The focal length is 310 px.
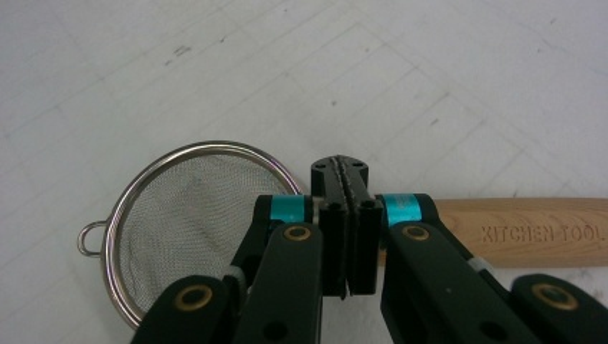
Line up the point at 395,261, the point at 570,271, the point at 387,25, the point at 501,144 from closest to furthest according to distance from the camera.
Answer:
the point at 395,261 < the point at 570,271 < the point at 501,144 < the point at 387,25

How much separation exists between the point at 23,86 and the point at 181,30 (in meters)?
0.083

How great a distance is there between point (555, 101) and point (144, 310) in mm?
189

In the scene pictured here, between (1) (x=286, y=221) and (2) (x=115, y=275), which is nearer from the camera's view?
(1) (x=286, y=221)

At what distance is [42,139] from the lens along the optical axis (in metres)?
0.143

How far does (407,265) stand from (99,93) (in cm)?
16.1

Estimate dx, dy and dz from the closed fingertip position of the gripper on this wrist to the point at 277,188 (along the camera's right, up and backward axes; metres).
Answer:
(-0.018, 0.000, -0.001)

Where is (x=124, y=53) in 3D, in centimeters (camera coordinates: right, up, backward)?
(-9.3, 6.1, -16.0)

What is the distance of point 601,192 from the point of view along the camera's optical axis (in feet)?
0.394

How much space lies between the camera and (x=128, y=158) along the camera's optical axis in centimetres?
13.7

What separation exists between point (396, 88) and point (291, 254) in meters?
0.109

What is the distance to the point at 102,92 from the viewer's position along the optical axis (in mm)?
152

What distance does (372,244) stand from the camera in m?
0.076

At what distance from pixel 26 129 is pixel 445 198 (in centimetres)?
18.9

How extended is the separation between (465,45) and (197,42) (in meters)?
0.135

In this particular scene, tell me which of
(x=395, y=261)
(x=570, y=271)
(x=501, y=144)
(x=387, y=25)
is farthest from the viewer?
(x=387, y=25)

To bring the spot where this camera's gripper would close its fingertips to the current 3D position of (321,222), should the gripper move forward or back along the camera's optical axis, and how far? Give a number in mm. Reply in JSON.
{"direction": "back", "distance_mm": 37}

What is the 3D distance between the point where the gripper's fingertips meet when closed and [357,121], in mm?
42

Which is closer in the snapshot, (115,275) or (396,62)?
(115,275)

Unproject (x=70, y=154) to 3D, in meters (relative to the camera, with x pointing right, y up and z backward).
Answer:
(-0.105, 0.008, -0.139)

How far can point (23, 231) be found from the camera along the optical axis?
0.413ft

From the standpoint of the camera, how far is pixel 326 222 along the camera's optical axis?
0.075 m

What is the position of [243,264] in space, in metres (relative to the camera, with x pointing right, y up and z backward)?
(-0.013, -0.020, -0.069)

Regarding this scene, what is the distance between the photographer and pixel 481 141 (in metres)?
0.131

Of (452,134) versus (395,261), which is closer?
(395,261)

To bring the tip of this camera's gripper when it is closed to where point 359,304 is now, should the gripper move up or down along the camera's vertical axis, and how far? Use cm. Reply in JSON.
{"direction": "down", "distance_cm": 4.0}

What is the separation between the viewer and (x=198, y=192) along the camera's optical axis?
0.418 ft
